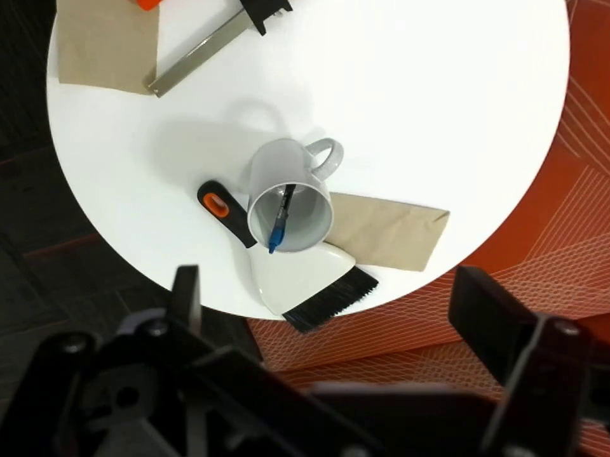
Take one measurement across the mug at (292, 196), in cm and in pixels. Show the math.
Real span ≈ 13.2 cm
Edges: (286, 252), (299, 142)
Span in the image = √((299 - 286)² + (252 - 142)²) = 111 px
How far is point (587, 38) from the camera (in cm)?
78.6
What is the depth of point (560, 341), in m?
0.109
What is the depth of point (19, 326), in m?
1.759
